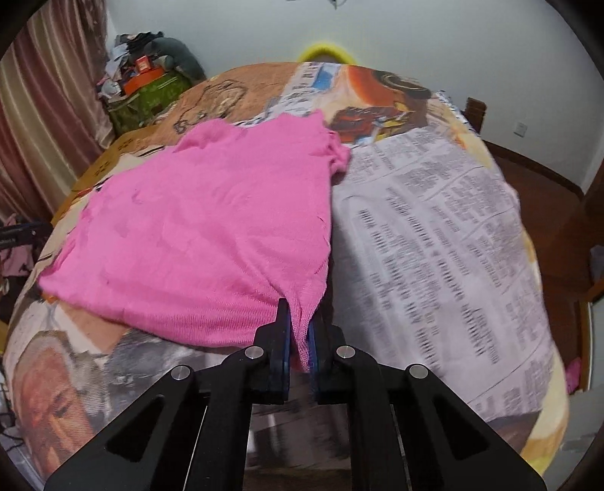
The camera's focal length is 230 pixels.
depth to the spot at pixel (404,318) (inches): 4.7
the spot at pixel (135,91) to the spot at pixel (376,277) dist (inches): 66.2
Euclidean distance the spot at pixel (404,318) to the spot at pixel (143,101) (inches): 66.0
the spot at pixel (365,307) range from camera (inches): 5.1
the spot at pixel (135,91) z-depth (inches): 37.4
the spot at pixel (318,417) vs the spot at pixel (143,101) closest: spot at pixel (318,417)
